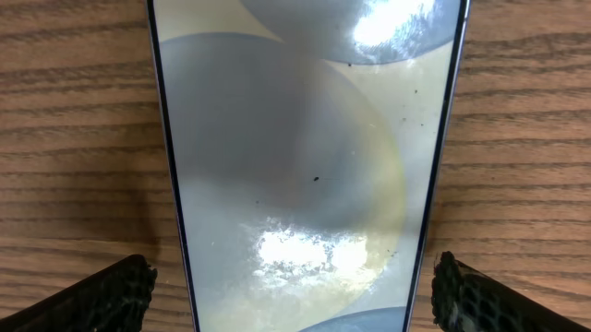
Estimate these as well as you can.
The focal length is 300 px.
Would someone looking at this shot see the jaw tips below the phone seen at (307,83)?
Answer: yes
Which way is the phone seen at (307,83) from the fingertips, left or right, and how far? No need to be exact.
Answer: right: 4 millimeters
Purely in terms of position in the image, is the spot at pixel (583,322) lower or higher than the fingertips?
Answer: lower
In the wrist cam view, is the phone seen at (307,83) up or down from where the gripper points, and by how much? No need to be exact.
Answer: up: 58 millimeters
